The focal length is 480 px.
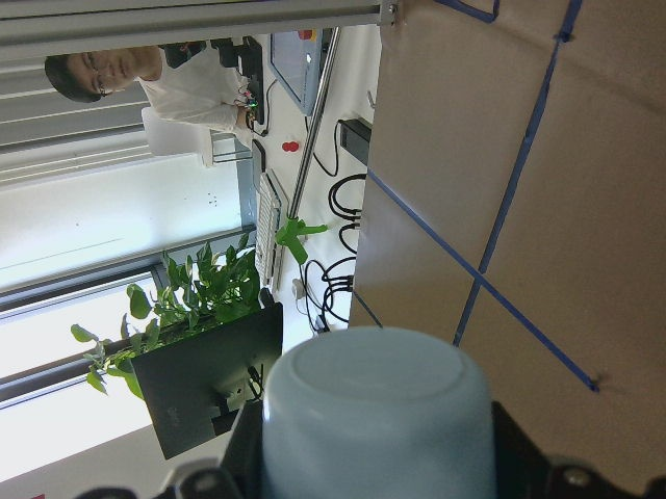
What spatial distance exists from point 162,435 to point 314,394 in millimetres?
1135

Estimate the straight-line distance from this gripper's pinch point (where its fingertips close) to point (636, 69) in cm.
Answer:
31.3

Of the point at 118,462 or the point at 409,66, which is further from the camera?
the point at 118,462

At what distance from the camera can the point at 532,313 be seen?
0.479 m

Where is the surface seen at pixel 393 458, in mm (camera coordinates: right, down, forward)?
(12, 46, 104)

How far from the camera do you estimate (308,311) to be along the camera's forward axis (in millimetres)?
1277

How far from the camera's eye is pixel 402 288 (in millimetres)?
689

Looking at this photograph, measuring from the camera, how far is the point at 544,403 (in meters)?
0.498

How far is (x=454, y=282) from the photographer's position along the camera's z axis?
0.578 meters

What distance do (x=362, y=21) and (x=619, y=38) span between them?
0.260 m

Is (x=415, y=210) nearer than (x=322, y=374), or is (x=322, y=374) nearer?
(x=322, y=374)

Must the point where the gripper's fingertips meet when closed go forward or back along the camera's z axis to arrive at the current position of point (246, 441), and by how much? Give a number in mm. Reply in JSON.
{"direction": "back", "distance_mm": 33}

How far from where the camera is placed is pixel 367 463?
10.4cm

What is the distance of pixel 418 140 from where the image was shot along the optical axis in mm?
562

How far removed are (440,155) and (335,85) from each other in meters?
0.365

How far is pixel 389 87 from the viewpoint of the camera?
58.2cm

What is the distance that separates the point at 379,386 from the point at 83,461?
109.28 inches

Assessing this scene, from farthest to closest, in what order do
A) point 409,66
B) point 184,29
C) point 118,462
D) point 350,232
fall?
point 118,462
point 350,232
point 409,66
point 184,29

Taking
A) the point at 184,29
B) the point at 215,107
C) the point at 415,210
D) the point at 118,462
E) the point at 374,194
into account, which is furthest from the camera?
the point at 118,462

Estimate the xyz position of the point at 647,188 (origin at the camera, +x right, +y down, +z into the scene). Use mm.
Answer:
(221, -41, 343)

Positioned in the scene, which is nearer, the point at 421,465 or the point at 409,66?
the point at 421,465

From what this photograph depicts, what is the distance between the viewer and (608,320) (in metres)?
0.403

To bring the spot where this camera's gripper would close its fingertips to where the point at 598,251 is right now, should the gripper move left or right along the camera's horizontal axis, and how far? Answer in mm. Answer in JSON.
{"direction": "right", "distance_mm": 201}

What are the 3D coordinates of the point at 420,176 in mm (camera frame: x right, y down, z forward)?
(98, -84, 577)

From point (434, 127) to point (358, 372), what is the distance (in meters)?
0.451

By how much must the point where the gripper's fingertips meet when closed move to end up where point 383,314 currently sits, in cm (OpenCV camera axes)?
(6.0, 4.8, 60.7)

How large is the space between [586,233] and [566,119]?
0.311ft
